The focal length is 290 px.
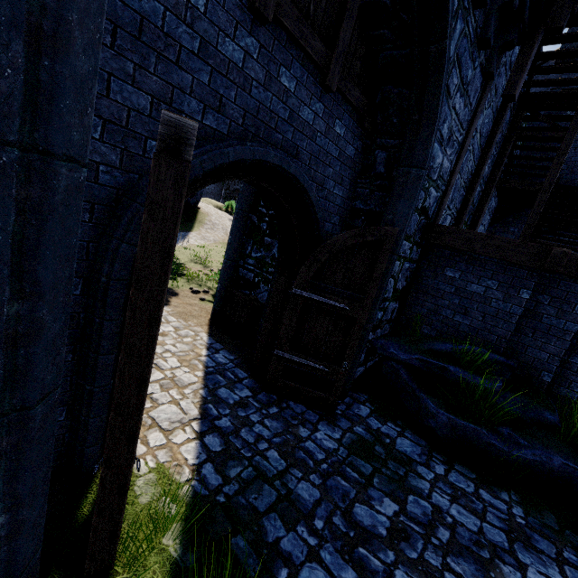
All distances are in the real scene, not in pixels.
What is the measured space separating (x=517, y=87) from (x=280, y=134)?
18.9 ft

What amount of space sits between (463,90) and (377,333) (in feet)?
17.0

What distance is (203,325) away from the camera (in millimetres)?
7660

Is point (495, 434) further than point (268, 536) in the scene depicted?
Yes

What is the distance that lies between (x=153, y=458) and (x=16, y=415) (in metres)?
2.40

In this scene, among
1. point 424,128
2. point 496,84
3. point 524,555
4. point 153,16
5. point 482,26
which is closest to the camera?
point 153,16

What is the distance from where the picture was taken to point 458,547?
3295 mm

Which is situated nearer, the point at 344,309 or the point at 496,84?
the point at 344,309

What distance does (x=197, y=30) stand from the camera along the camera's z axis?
8.71 ft

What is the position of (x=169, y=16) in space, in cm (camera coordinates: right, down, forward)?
(-102, -232, 246)

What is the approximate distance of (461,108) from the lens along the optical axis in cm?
583

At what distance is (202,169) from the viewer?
288 centimetres

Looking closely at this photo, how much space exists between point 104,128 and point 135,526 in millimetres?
3433

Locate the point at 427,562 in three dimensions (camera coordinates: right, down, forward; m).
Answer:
(1.47, 2.89, 3.06)

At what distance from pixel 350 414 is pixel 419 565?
249 cm

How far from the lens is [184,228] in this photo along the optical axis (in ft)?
81.4

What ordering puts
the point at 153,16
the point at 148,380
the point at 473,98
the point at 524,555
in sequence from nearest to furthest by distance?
the point at 148,380, the point at 153,16, the point at 524,555, the point at 473,98

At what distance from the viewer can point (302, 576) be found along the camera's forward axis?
9.07ft

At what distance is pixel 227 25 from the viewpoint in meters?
2.84

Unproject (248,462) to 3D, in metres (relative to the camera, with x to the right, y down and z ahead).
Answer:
(-0.54, 2.32, 3.85)

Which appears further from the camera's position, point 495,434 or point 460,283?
point 460,283

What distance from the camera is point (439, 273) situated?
23.0 feet

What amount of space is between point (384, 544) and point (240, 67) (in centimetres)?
544
